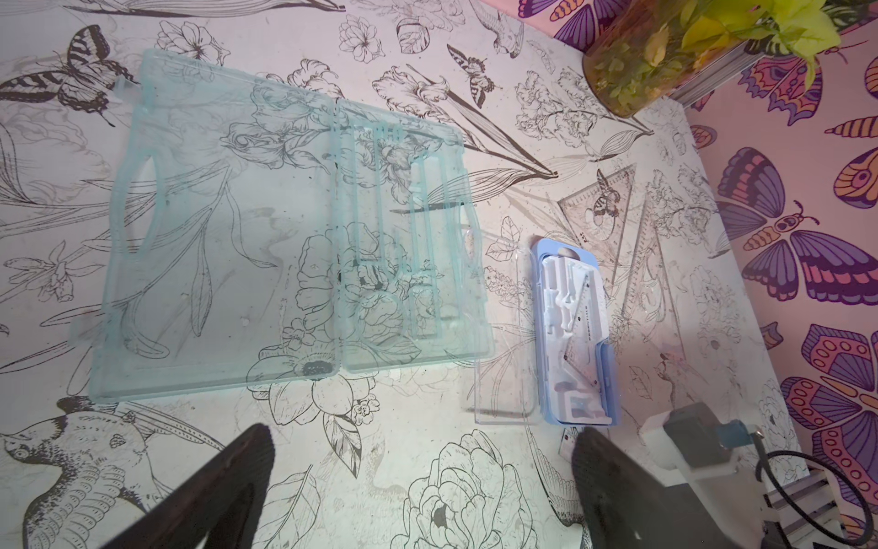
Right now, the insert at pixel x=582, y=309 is 0.343 m from the gripper tips.
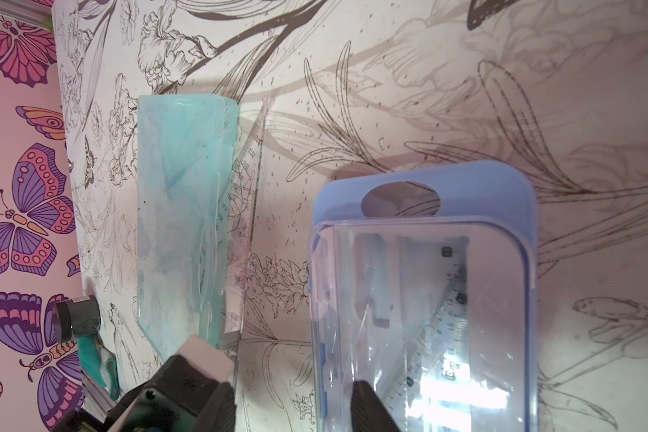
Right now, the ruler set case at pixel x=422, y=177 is 0.102 m from the gripper tips.
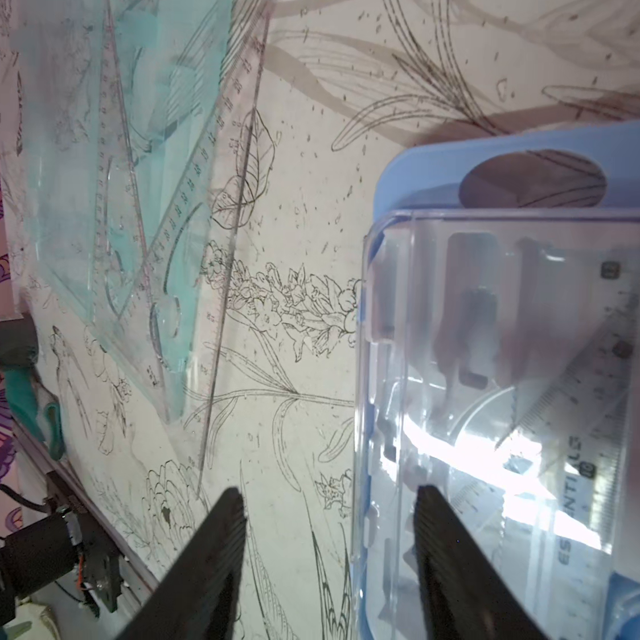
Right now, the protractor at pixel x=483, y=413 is 0.058 m from the gripper tips.
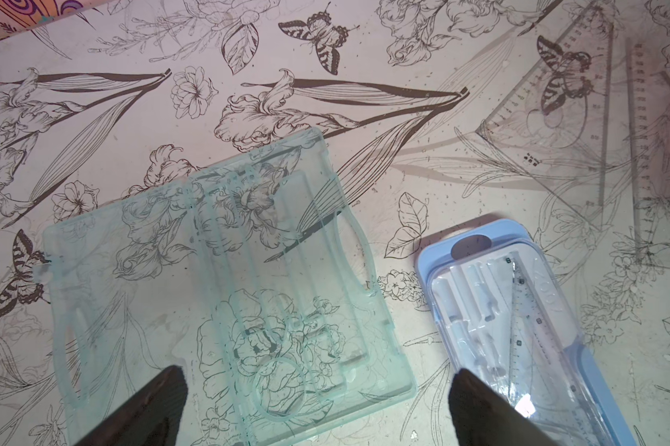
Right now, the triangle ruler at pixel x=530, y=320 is 0.226 m from the gripper tips.
